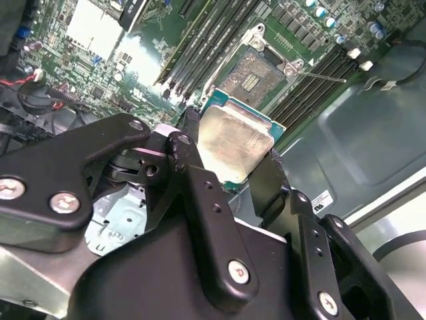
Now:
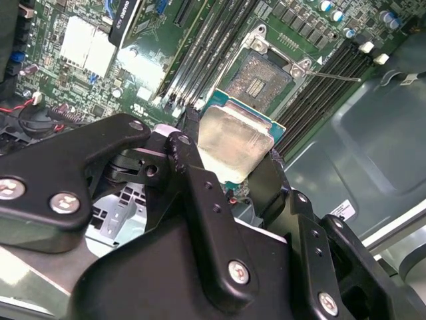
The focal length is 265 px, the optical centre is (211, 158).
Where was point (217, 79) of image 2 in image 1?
[215, 71]
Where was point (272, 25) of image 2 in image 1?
[270, 25]
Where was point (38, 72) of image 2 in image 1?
[42, 49]
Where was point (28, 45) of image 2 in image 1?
[35, 22]
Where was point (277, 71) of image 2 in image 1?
[271, 69]
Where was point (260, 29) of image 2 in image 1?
[259, 28]
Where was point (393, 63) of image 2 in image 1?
[376, 70]
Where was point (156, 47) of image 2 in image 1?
[159, 36]
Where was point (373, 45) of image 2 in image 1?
[359, 52]
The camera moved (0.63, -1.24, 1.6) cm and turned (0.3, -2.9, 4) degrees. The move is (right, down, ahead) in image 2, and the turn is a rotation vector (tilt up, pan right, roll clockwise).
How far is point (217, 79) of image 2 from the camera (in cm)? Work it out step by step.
Match in image 1: (215, 71)
Lens distortion: small
With the camera's turn undone = (215, 71) rotated by (-0.3, 2.9, -4) degrees = (222, 72)
Shift in y = 72 − 79 = -7 px, too small to triangulate
Depth by eye ≈ 26.7 cm
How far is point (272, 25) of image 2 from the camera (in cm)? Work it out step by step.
Match in image 1: (270, 25)
Lens distortion: small
With the camera's turn undone = (270, 25) rotated by (-0.3, 2.9, -4) degrees = (275, 21)
Shift in y = 21 − 25 = -4 px, too small to triangulate
Depth by eye ≈ 23.9 cm
